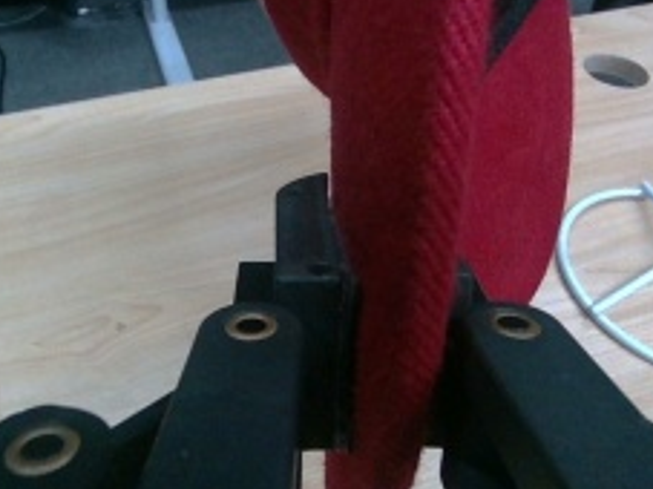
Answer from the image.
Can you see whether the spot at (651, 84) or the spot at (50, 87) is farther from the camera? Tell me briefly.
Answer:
Farther: the spot at (50, 87)
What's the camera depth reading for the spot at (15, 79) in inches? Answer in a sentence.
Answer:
It's 55.3 in away.
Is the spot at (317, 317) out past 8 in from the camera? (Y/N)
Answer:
N
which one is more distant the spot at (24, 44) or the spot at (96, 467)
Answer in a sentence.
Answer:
The spot at (24, 44) is deeper.
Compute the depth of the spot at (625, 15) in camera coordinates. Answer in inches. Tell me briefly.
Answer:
Somewhere near 22.4 in.
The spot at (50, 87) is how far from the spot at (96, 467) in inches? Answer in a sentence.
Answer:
I'd say 59.9 in.
